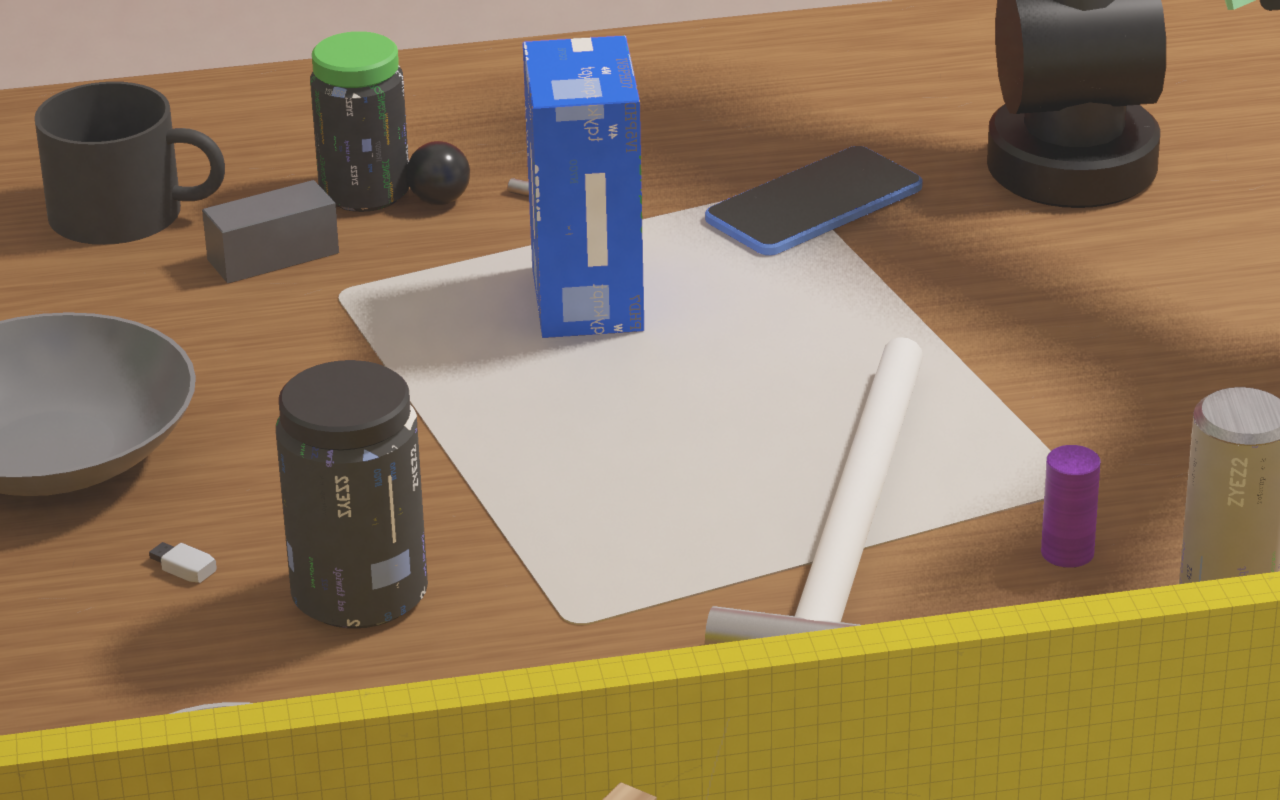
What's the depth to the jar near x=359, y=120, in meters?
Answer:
2.16 m
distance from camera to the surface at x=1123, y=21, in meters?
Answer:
2.14 m
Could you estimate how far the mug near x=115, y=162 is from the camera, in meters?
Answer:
2.14 m
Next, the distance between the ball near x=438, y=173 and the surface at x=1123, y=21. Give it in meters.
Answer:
0.46 m
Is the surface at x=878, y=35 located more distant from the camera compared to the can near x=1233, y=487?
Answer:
yep
